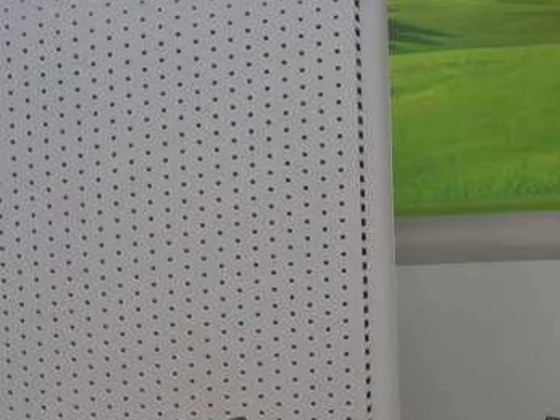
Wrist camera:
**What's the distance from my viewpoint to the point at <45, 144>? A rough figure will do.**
66 centimeters

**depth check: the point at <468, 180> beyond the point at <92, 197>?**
yes

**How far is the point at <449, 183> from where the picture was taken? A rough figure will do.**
110 centimeters

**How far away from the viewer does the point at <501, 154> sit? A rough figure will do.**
109 centimeters

